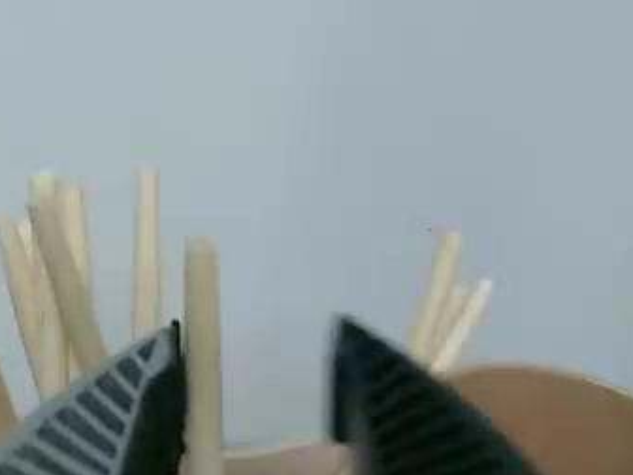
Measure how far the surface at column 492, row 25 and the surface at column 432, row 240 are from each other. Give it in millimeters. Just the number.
111
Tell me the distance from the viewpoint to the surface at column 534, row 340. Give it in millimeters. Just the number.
492
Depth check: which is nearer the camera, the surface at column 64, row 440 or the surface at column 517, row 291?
surface at column 64, row 440
